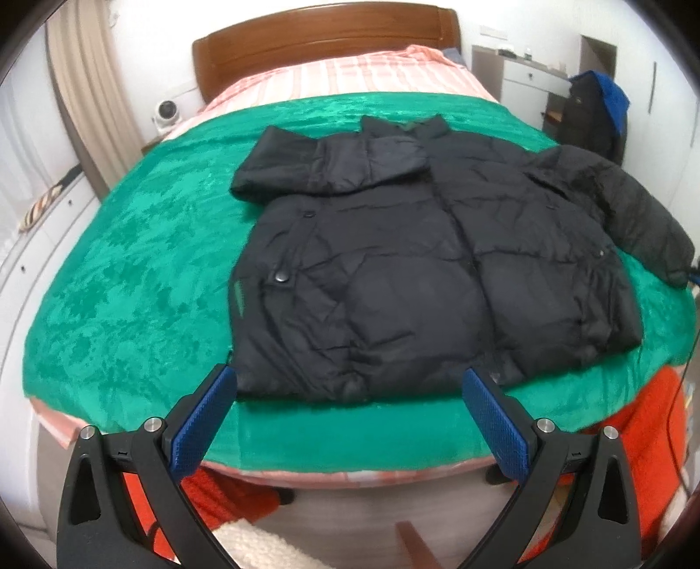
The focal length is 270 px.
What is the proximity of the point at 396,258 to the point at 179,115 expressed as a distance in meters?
2.162

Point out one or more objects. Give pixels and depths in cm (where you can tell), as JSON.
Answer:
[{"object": "blue hood", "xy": [615, 98]}, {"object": "wooden headboard", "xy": [323, 39]}, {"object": "black puffer jacket", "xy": [416, 272], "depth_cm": 23.7}]

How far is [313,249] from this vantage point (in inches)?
11.25

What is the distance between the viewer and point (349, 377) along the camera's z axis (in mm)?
207

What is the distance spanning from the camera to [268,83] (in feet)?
3.655

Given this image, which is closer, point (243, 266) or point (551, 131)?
point (243, 266)

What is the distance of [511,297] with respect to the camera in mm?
214

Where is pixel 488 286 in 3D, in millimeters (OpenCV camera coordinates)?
(127, -5, 224)

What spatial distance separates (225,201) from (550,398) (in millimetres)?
550

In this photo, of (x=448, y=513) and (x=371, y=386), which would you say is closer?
(x=371, y=386)

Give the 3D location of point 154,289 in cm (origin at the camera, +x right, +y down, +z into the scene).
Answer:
(-28.2, -0.4, 32.5)

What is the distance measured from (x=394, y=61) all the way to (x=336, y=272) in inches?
63.56

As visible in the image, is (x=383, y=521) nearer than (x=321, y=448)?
No

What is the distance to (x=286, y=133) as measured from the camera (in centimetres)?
40.7

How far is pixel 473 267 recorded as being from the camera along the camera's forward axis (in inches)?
9.48

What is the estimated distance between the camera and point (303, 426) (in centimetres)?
20.9

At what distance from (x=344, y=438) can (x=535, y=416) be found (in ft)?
0.573

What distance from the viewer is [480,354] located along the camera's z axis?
20.4cm
